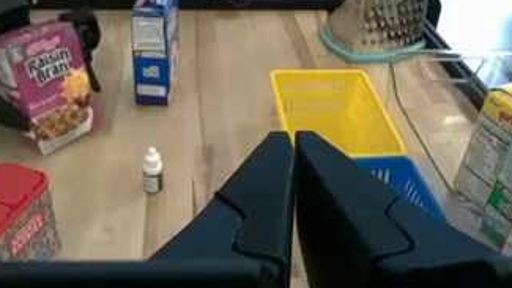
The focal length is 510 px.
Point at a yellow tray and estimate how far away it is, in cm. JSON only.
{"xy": [328, 99], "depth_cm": 60.3}
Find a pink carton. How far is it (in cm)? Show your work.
Location: (38, 51)
Opposite edges: (27, 28), (66, 142)
Size in the image = sqrt((66 - 27)^2 + (142 - 28)^2) = 120 px
Physical size: about 12.8 cm
Depth = focal length * physical size / size in the image = 510 * 12.8 / 120 = 54.4 cm
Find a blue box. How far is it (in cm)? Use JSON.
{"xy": [156, 5], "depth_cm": 57.8}
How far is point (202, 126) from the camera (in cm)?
58.7
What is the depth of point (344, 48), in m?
0.752
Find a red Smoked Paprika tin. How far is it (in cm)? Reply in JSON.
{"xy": [2, 224], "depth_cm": 35.4}
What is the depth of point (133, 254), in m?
0.434
